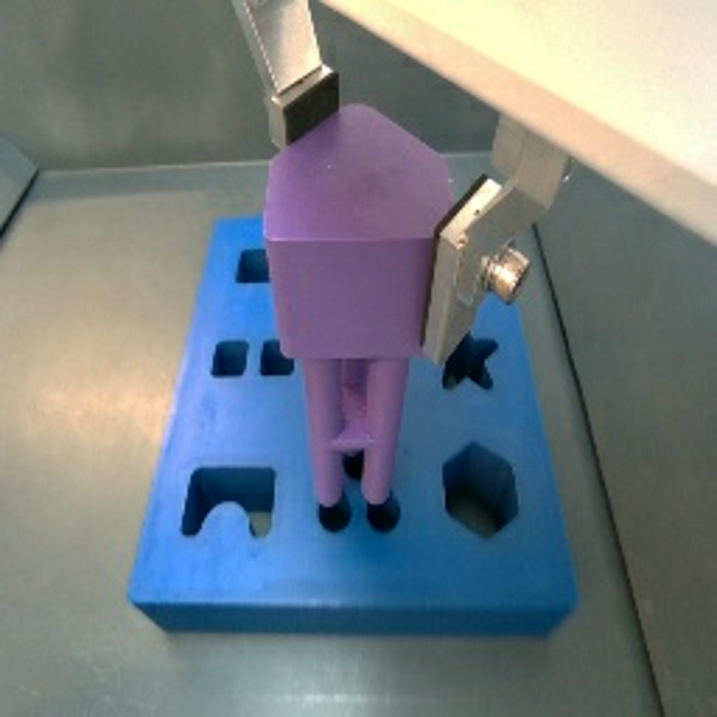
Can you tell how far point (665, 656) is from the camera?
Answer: Point (665, 656) sits about 23.2 cm away.
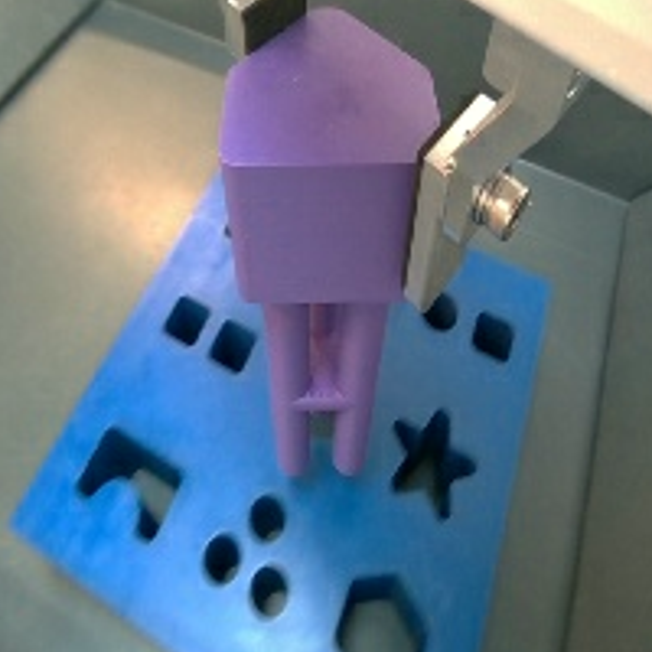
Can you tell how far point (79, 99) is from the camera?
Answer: Point (79, 99) sits about 46.6 cm away.
